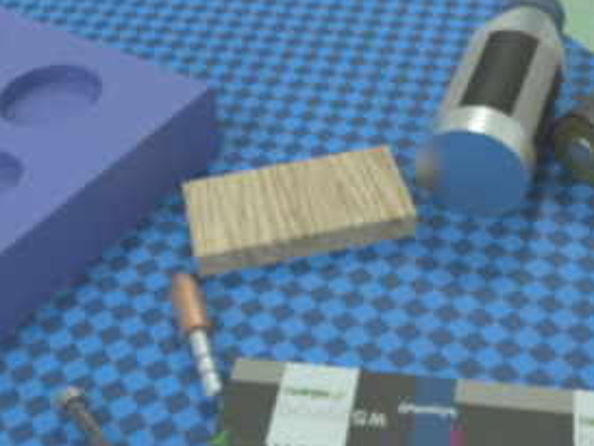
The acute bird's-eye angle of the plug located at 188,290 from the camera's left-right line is 74°.
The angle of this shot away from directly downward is 48°.
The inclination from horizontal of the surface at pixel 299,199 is 0°.
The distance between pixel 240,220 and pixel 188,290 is 0.04 meters.
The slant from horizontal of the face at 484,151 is 90°.
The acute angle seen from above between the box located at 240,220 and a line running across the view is 11°.
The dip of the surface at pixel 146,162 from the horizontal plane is 90°.
